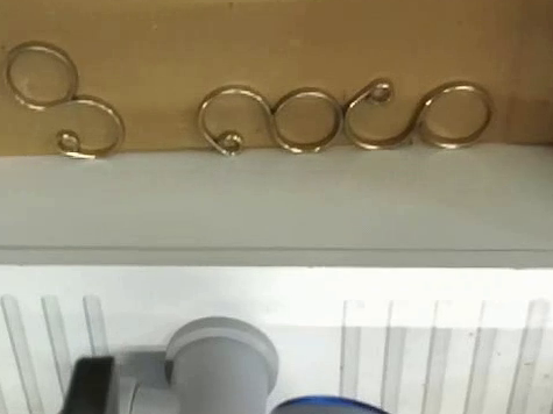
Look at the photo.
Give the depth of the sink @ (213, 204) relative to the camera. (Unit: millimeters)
373 mm
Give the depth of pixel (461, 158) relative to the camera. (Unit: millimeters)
392 mm
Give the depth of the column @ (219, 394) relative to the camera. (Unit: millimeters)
325 mm
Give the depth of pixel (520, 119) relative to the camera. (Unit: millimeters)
392 mm
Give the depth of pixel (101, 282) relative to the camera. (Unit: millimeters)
342 mm
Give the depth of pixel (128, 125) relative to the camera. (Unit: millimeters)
408 mm
